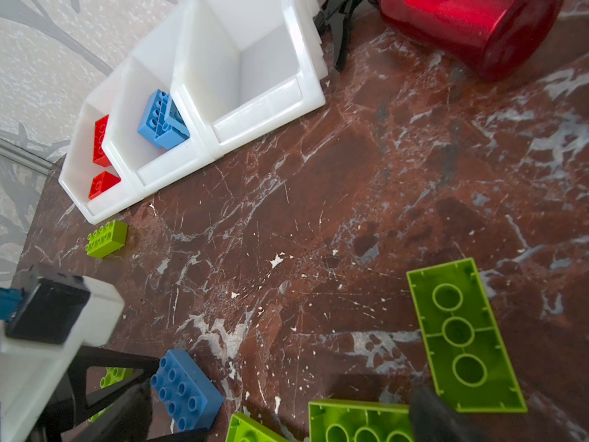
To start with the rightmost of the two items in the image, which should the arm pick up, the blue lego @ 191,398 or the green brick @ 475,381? the green brick
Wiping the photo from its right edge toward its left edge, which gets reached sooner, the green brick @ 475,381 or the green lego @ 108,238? the green brick
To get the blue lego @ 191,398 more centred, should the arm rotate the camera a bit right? no
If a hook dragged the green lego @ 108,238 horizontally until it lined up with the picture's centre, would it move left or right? right
